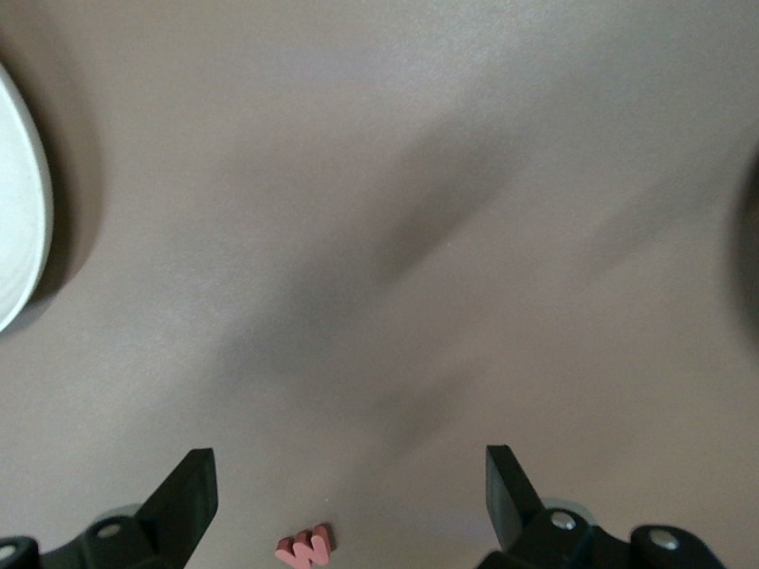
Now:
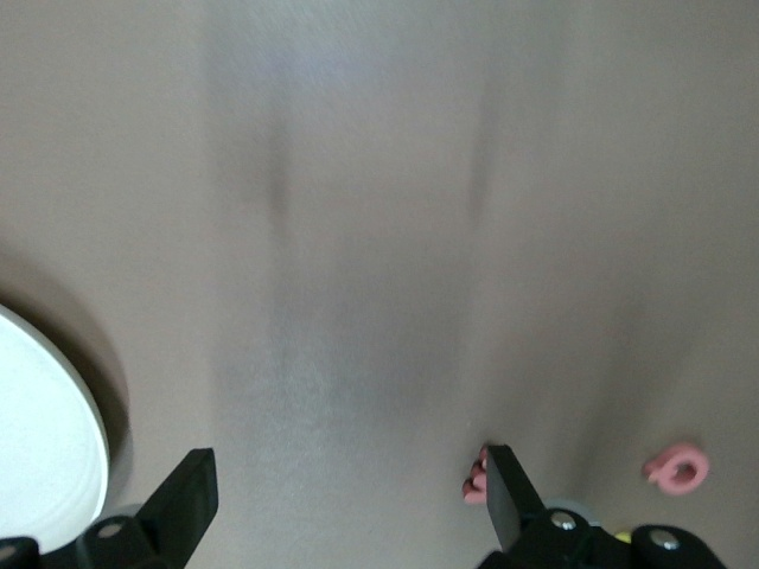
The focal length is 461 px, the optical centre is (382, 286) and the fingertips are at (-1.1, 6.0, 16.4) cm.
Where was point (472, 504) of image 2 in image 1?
[279, 559]
